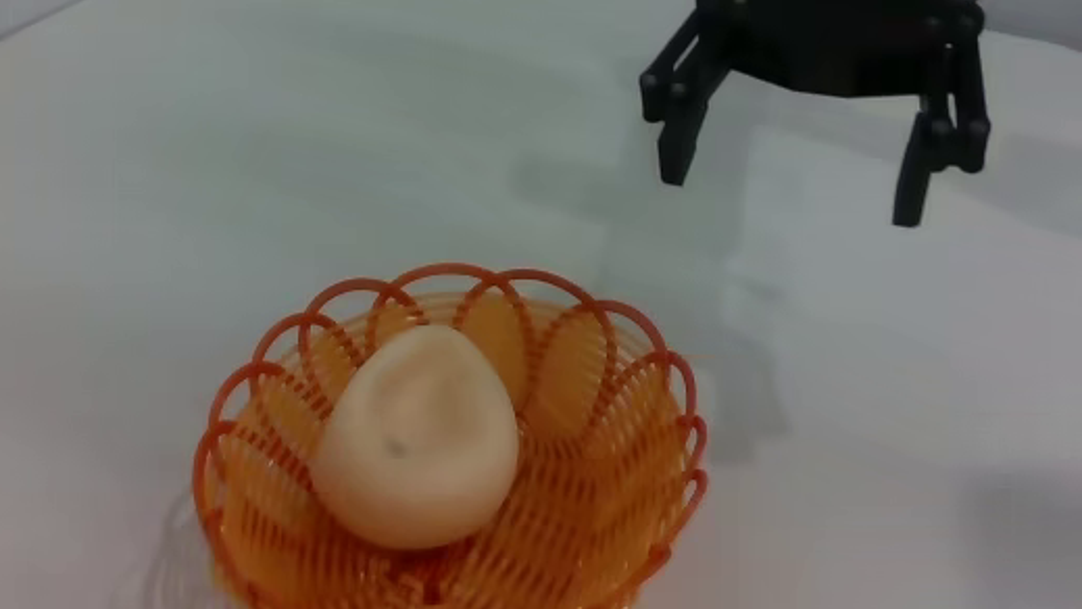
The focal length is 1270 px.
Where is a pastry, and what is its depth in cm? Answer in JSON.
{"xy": [415, 436], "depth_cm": 34.3}
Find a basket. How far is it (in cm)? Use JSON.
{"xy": [570, 576], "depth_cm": 33.8}
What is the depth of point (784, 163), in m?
0.608
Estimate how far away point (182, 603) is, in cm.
32.8
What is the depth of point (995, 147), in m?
0.651
